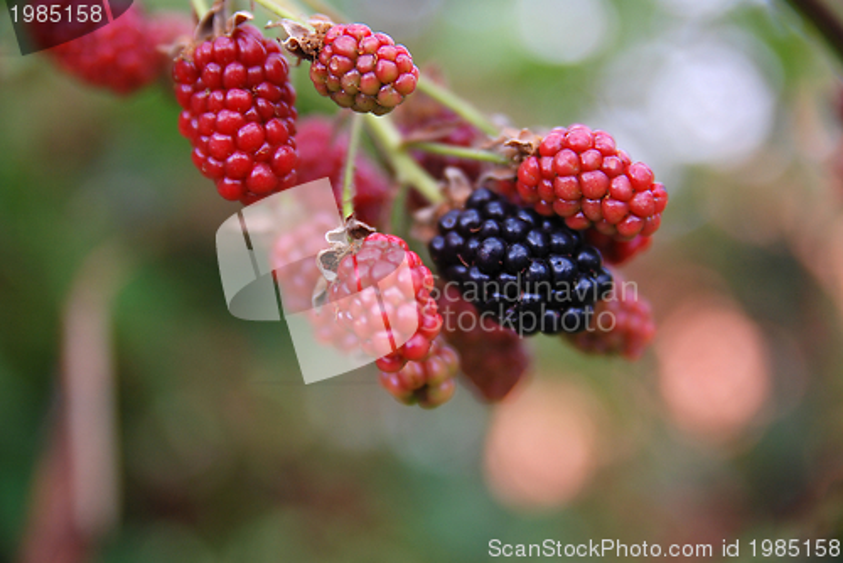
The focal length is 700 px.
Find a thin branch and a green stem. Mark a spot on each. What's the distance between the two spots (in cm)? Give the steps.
Thin branch: pixel (461, 152), depth ≈ 9.4 cm
Green stem: pixel (351, 166), depth ≈ 9.0 cm
Gap across the image ≈ 1.5 cm
Depth gap = 9.4 − 9.0 = 0.4 cm
Distance = √(gap across the image² + depth gap²) = √(1.5² + 0.4²) = 1.6 cm
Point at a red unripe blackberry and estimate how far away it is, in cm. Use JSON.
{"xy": [238, 113], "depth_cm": 8.2}
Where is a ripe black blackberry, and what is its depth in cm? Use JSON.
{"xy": [520, 265], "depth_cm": 8.7}
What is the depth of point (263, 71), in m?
0.083
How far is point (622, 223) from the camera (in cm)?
8.5
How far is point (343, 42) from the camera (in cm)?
7.5
